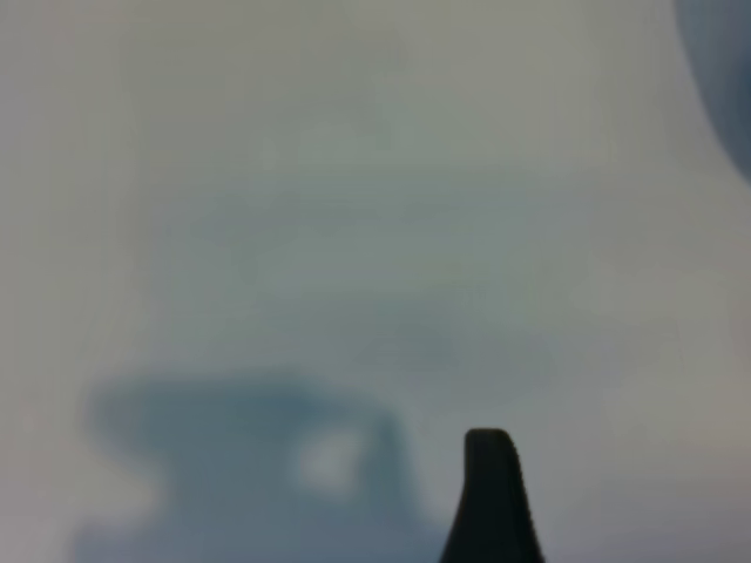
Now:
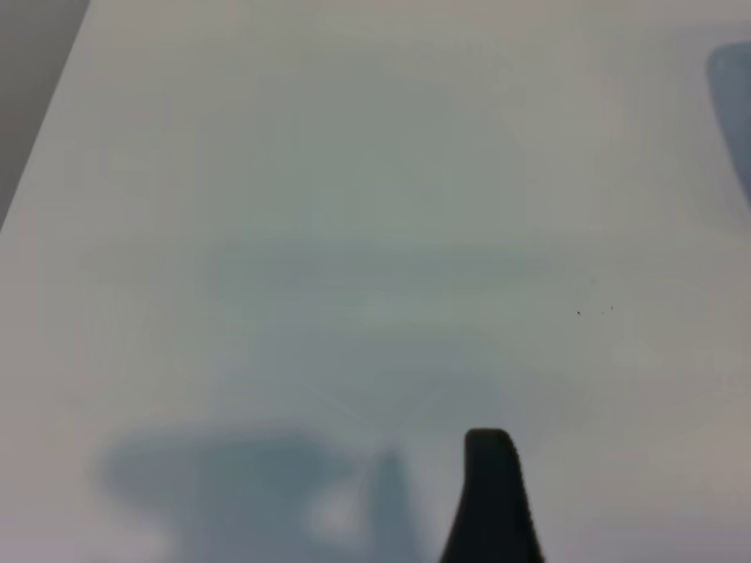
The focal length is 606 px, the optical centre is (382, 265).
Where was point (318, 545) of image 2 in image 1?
[299, 527]
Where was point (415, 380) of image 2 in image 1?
[391, 349]
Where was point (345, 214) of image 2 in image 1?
[307, 174]
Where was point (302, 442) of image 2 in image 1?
[276, 422]
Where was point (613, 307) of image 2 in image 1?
[591, 259]
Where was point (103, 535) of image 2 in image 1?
[75, 533]
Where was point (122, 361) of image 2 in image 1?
[79, 350]
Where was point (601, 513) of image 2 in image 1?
[585, 472]
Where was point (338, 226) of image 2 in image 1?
[300, 189]
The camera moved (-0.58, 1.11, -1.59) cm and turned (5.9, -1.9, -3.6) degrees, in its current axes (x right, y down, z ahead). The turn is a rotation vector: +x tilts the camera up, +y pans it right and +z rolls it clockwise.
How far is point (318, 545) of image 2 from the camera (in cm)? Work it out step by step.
Match in image 1: (299, 527)
Lens distortion: small
With the camera's turn undone = (299, 527) rotated by (-5.9, 1.9, 3.6) degrees = (297, 598)
Parallax in y = 598 - 545 = 53 px
Pixels from centre = 598 - 265 = 333 px
Depth = (focal length · move down - pixels from centre · move ahead) / parallax = (606 · 1.11 - 333 · (-1.59)) / 53 = (672.66 - (-529.47)) / 53 = 1202.13 / 53 = 22.7 cm
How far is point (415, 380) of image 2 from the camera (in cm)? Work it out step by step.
Match in image 1: (391, 349)
Lens distortion: small
With the camera's turn undone = (391, 349) rotated by (-5.9, 1.9, 3.6) degrees = (404, 415)
Parallax in y = 415 - 380 = 35 px
Pixels from centre = 415 - 265 = 150 px
Depth = (focal length · move down - pixels from centre · move ahead) / parallax = (606 · 1.11 - 150 · (-1.59)) / 35 = (672.66 - (-238.5)) / 35 = 911.16 / 35 = 26.0 cm
